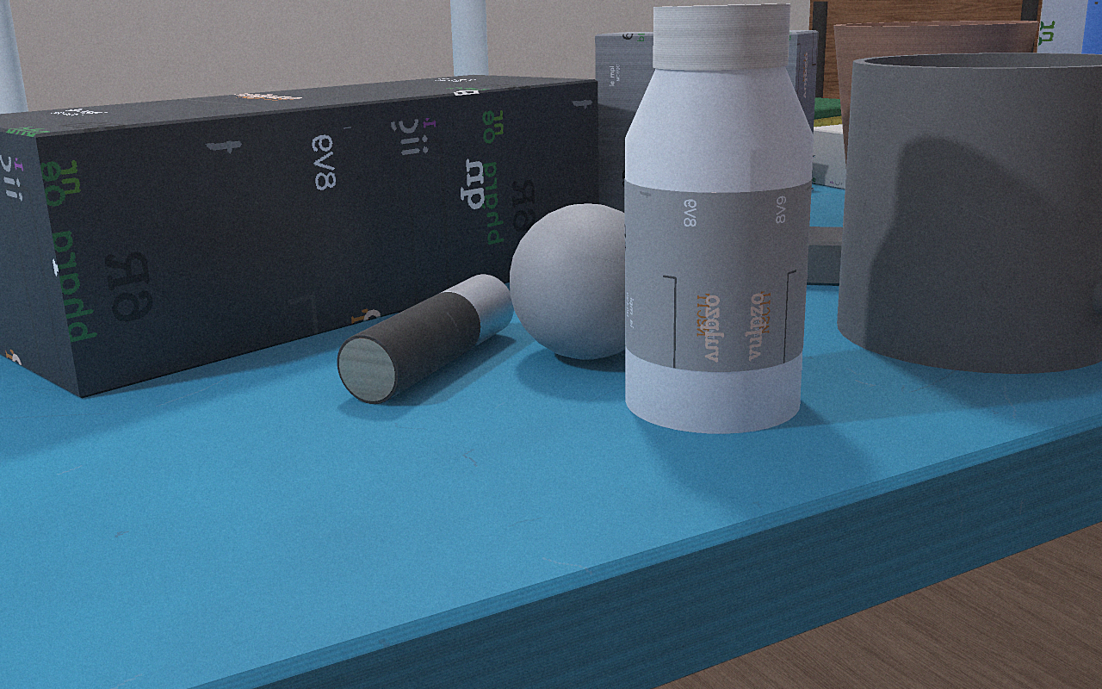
[request] Let me know the depth of the battery located at (x=423, y=338). Use meters.
[reply] Approximately 0.271 metres.
[request] please estimate depth for the bottle located at (x=717, y=224)
Use meters.
[reply] The bottle located at (x=717, y=224) sits about 0.227 metres away.
[request] Pick the farther one: the box located at (x=269, y=214) or the surface at (x=734, y=39).
[reply] The more distant is the box located at (x=269, y=214).
[request] Need depth of the surface at (x=662, y=503) from the camera. Use meters.
[reply] About 0.209 metres.
[request] Along the viewing direction, how far away is the ball located at (x=572, y=282) in meters?
[reply] Roughly 0.271 metres.
